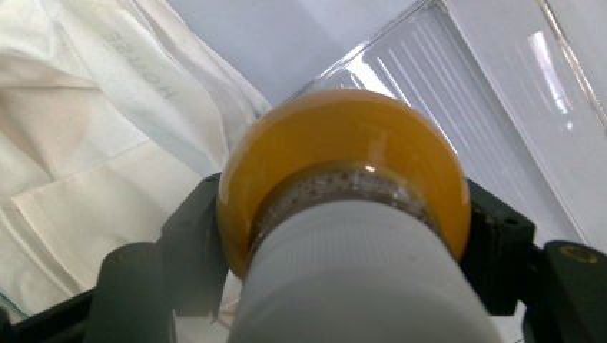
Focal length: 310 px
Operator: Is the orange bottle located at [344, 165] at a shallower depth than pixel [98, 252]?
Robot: yes
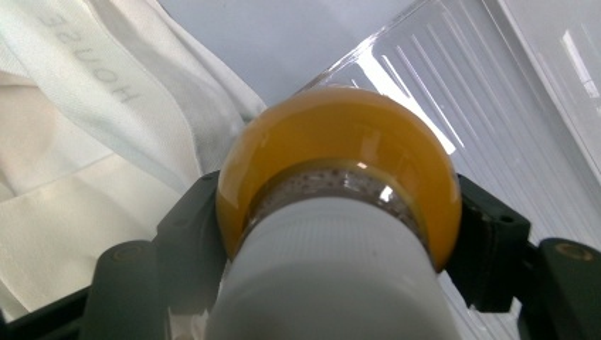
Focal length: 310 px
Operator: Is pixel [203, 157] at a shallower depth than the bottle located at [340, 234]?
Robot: no
